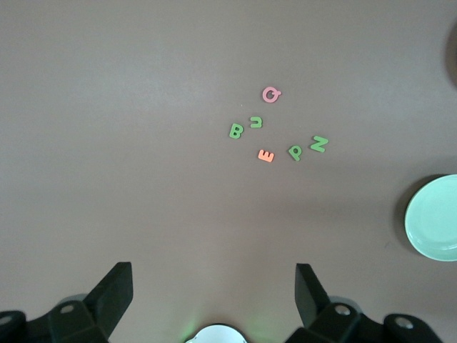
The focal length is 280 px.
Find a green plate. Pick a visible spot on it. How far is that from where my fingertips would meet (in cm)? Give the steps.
Where the fingertips would meet: pixel (213, 279), depth ≈ 16.4 cm
Green plate: pixel (430, 218), depth ≈ 62.2 cm
Forward = object depth − fingertip depth = 62.2 − 16.4 = 45.8 cm
Right of the fingertips ≈ 46.4 cm
Down from the fingertips ≈ 3.7 cm
Total distance = √(forward² + right² + down²) = √(45.8² + 46.4² + 3.7²) = 65.3 cm
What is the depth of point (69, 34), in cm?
60.2
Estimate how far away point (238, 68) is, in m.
0.593
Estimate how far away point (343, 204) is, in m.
0.635
